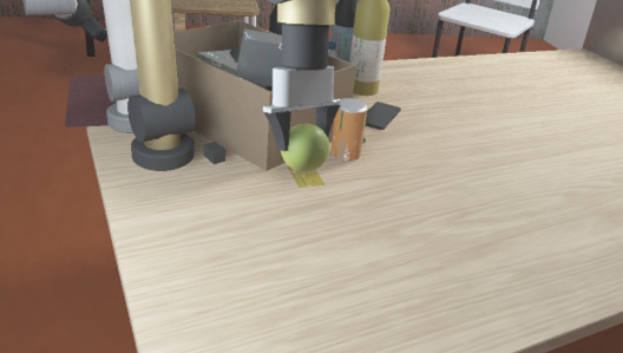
### What is the distance between the card at (306, 178) and point (84, 183), measured point to point?
1.33 m.

### how far the can at (348, 130) from point (78, 204)
1.27 m.

### Which is closer to where the photo was taken from, the can at (348, 130) or the bottle at (369, 38)?
The can.

### i need the depth for the phone at (381, 115)
1.44 m.

### Determine whether point (203, 72) is positioned at a distance of less than 0.9 m from the camera. (Y/N)
N.

### Tell me how far into the scene point (84, 183) sits, measured from the camera.
2.22 m.

### is the card at (306, 178) further away than 3 m from cam
(Y/N)
N.

### Order point (420, 345) and point (126, 67) by distance to the camera: which is closest?
Point (420, 345).

